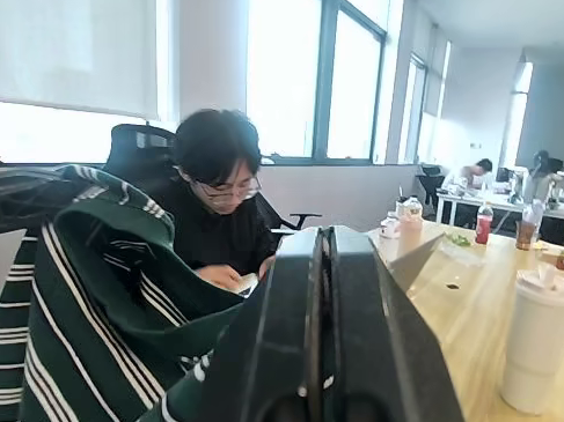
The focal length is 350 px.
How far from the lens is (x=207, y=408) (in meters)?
0.058

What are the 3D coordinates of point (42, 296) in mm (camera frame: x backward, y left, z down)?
(-185, 118, 43)

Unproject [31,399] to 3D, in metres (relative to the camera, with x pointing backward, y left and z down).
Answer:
(-0.174, 0.118, 0.090)

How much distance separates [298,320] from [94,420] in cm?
15.5

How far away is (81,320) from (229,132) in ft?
2.328

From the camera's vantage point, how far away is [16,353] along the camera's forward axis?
0.203 metres

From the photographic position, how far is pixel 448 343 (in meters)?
0.618

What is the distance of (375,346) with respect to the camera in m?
0.058

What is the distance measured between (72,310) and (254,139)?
0.727 meters

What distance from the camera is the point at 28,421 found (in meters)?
0.172

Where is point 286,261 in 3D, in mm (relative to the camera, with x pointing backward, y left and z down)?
(-76, -1, 11)

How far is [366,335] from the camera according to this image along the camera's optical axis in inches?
2.35

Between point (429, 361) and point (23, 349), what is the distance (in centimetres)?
22.6

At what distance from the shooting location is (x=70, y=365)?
176mm

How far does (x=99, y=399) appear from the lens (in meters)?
0.170

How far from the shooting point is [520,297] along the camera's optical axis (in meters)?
0.442

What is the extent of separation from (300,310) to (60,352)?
0.164m

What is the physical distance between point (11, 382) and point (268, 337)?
21.1 cm
